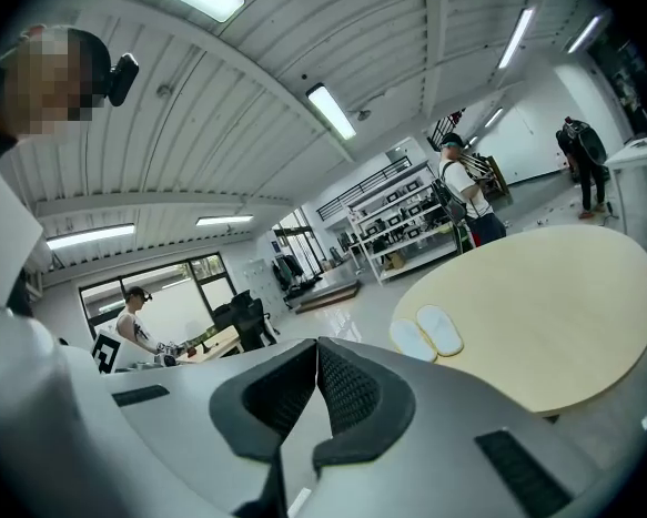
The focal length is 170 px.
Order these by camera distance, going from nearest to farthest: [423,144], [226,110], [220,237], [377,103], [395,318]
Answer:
1. [395,318]
2. [226,110]
3. [377,103]
4. [423,144]
5. [220,237]

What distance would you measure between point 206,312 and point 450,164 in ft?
16.904

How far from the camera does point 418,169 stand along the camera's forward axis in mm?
2882

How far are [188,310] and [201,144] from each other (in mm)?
3622

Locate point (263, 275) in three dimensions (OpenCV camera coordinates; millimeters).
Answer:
(-1709, 481, 4619)

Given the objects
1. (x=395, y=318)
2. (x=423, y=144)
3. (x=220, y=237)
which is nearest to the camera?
(x=395, y=318)

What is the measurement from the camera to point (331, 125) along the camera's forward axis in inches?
85.52

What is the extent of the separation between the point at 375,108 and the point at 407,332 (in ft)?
10.719

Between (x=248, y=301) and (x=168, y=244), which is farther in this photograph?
(x=168, y=244)

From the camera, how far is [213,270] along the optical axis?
13.239 ft

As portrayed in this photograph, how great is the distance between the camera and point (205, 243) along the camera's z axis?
3.804m

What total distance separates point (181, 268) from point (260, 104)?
3969 mm

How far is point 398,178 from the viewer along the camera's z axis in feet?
9.700

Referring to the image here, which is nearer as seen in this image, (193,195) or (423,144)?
(193,195)

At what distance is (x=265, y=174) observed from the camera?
2.778 metres

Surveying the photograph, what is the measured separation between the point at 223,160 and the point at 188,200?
2.686 ft

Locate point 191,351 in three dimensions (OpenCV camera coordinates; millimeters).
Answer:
(-1526, 1091, 1505)

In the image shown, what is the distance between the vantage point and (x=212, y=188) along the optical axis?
230.5 cm

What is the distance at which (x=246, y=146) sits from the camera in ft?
6.251

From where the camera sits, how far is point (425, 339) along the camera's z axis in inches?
17.90

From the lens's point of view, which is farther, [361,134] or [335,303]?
[335,303]

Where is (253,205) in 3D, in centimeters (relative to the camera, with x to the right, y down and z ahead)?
(-149.3, -114.2, 333.4)

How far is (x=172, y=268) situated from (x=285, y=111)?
13.484ft
